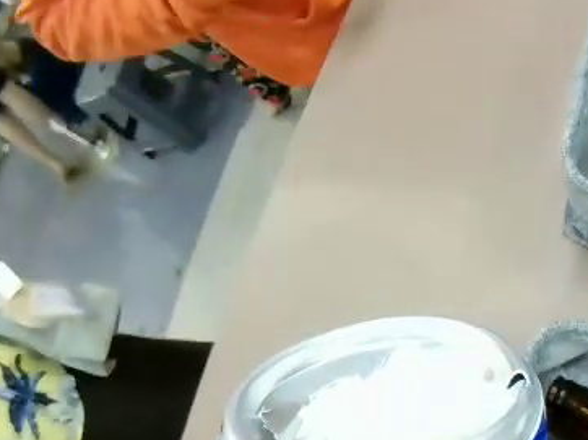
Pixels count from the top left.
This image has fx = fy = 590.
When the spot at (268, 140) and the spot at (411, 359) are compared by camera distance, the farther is the spot at (268, 140).
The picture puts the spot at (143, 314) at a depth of 1.98 metres.
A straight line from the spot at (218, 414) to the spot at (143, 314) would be 1.50 metres long.
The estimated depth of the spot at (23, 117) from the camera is 2.26 metres.
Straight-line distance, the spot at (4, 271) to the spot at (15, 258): 2.27 metres.
